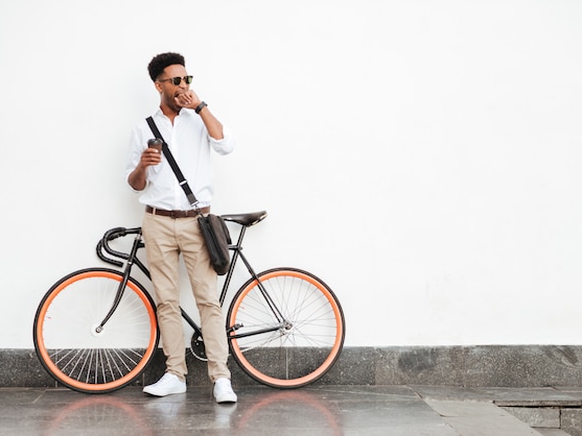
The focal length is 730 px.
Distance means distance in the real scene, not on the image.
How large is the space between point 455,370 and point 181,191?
8.45ft

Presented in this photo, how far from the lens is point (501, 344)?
5.84 meters

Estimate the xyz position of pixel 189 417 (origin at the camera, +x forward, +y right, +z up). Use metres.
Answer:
(4.79, -0.66, -1.31)

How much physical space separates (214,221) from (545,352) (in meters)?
2.85

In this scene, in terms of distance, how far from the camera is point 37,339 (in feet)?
17.6

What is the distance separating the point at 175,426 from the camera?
15.1ft

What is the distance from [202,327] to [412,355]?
1689 millimetres

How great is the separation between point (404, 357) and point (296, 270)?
113 cm

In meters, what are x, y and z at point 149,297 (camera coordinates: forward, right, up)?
(5.53, -1.06, -0.60)

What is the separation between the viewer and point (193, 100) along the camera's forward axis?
5.17 m

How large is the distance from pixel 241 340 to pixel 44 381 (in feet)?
5.11

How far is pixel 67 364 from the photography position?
5.68m

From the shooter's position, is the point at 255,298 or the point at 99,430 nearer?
the point at 99,430

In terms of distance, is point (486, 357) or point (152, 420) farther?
point (486, 357)

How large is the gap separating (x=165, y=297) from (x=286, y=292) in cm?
101

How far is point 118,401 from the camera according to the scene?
5263 millimetres

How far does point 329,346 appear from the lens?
581 centimetres

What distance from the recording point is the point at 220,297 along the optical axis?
5663 millimetres

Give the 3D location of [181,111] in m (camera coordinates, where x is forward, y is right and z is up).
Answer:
(5.38, -0.81, 0.79)

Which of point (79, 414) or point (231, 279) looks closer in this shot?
point (79, 414)

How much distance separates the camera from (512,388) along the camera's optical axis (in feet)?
19.0
